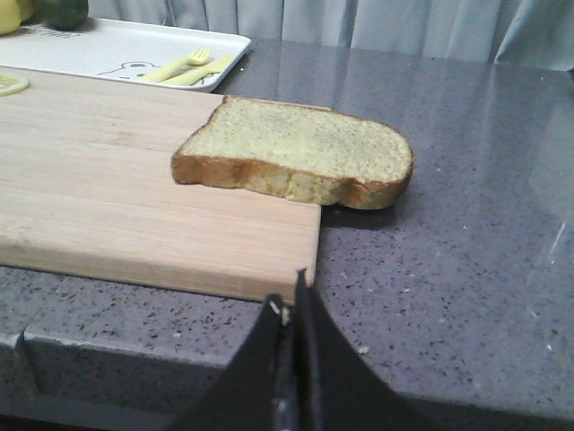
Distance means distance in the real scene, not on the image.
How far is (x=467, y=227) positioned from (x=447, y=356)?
0.376 feet

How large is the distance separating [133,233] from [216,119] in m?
0.124

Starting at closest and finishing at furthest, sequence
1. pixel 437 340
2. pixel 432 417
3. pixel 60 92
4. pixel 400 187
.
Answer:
1. pixel 432 417
2. pixel 437 340
3. pixel 400 187
4. pixel 60 92

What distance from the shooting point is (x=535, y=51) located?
71.0 cm

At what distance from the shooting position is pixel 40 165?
0.269 m

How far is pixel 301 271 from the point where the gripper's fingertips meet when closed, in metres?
0.082

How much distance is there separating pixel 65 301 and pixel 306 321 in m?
0.148

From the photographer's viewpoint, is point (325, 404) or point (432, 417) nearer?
point (325, 404)

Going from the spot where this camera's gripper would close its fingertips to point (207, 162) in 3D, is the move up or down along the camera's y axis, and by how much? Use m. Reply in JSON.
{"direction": "up", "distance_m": 0.057}

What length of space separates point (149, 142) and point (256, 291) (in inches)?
6.24

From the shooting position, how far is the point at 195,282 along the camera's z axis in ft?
0.678

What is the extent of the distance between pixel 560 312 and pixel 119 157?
0.874ft

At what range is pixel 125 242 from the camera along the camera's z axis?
213 millimetres

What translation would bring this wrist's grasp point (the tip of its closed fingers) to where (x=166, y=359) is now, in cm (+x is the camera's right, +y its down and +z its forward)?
(-5.0, 3.0, 6.2)

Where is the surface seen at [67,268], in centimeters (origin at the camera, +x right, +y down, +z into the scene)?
(-10.3, 3.0, 21.1)

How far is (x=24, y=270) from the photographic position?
0.702 feet

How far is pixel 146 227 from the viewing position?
0.225 meters

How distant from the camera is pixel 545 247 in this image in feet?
0.888

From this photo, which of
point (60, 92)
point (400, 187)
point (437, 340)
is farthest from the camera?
point (60, 92)

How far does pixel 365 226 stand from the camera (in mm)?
274

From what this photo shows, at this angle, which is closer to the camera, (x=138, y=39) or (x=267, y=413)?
(x=267, y=413)

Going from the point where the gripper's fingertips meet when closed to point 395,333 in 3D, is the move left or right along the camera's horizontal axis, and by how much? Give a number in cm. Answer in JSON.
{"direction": "right", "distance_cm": 4.7}

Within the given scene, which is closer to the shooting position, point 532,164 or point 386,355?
point 386,355

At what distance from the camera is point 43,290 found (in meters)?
0.204

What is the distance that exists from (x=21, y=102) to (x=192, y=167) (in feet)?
0.605

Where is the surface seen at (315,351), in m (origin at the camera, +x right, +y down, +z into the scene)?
(0.006, 0.027, 0.083)

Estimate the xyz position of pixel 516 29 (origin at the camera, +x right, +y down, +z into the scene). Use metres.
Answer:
(0.360, -0.273, 0.692)
